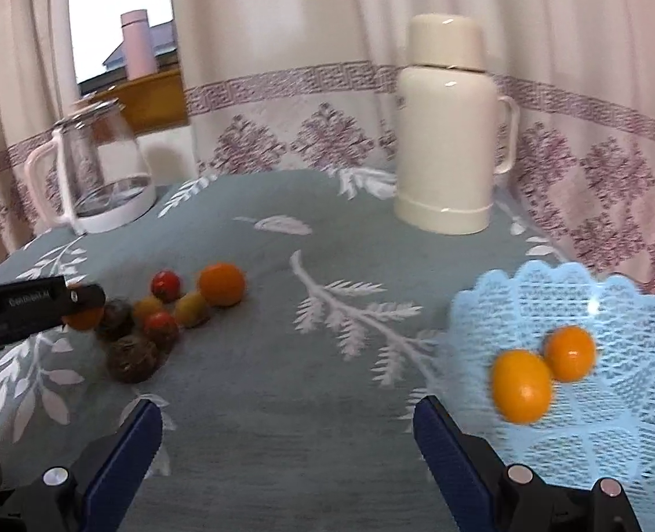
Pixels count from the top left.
<question>The surface at (452, 127) or the light blue lattice basket @ (581, 275): which one is nearer the camera? Tell me briefly.</question>
<answer>Closer: the light blue lattice basket @ (581, 275)</answer>
<question>How much larger is the depth of the surface at (152, 191) than that of the surface at (299, 302) (mm)? Tell me briefly.</question>
<answer>Roughly 234 millimetres.</answer>
<question>What's the distance from my viewpoint to the surface at (517, 443) (mm)? Tell me briefly.</question>
<answer>About 165 millimetres.</answer>
<question>camera to the surface at (457, 167) distance pls
I need it in mm. Tell me briefly.</question>
<answer>Maybe 357 millimetres.</answer>
<question>Camera-to-surface at (314, 466) range (mm)? Tell me briefly.</question>
<answer>Somewhere near 164 millimetres.</answer>
<question>Would you say the surface at (404, 473) lies more than 83 millimetres from where the camera is?</question>
<answer>Yes.</answer>
<question>What distance separates the light blue lattice basket @ (581, 275) from the surface at (404, 473) (mm)? Tell me briefly.</question>
<answer>It's about 193 millimetres.</answer>
<question>Taking depth into account, what's the distance between the surface at (517, 443) and the surface at (152, 191) (mm)? Tell me briefly.</question>
<answer>Somewhere around 571 millimetres.</answer>
